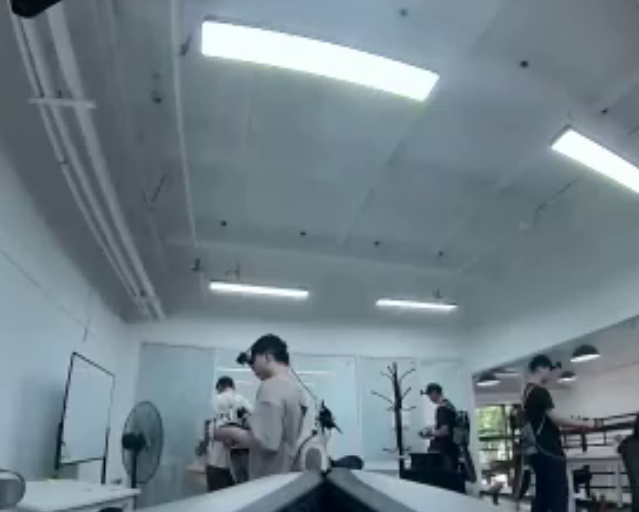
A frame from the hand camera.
<question>What's the depth of pixel (548, 156) in this frame, in meters? Use a full sentence.</question>
<answer>In camera coordinates, pixel (548, 156) has a depth of 3.27 meters.</answer>
<question>Need depth of pixel (128, 278) from the camera. (in meters) Use a full sentence.</question>
<answer>Seen from the camera, pixel (128, 278) lies at a depth of 3.63 meters.</answer>
<question>Report the depth value at pixel (311, 200). (in meters) Use a full sentence.</question>
<answer>The camera's distance to pixel (311, 200) comes out to 4.15 meters.</answer>
<question>So how far away from us is pixel (113, 109) in this picture, in meters? Use a full sentence.</question>
<answer>From the lens, pixel (113, 109) is about 2.81 meters away.</answer>
<question>Tell me the distance from the viewpoint to pixel (494, 153). (in meters) Use a full sentence.</question>
<answer>In this image, the depth of pixel (494, 153) is roughly 3.34 meters.</answer>
<question>Next: pixel (149, 250) or pixel (555, 97), which is closer to the camera? Use a full sentence.</question>
<answer>Checking pixel (149, 250) against pixel (555, 97), the one with less depth is pixel (555, 97).</answer>
